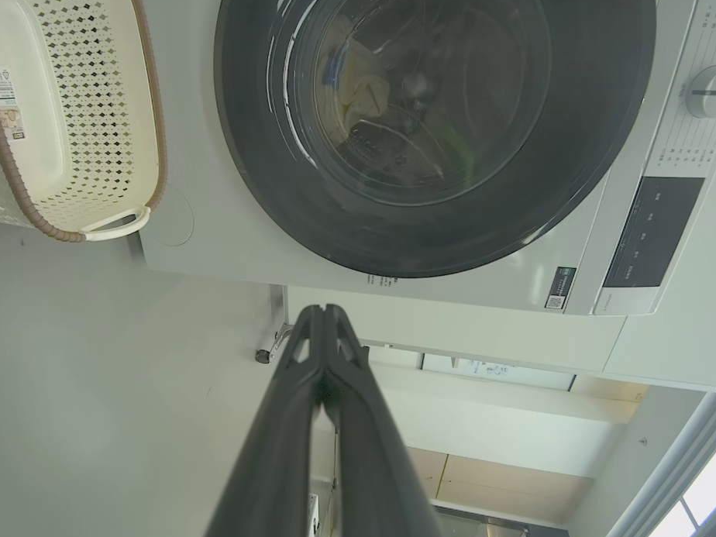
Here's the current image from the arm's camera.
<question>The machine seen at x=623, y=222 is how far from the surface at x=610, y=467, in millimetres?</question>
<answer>That's roughly 4089 millimetres.</answer>
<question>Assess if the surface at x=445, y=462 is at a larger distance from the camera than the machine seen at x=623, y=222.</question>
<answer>Yes</answer>
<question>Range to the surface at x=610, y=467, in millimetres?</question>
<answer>3579 millimetres.</answer>
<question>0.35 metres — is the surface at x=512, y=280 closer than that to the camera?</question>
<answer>No</answer>
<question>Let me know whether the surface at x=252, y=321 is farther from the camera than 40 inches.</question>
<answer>Yes</answer>
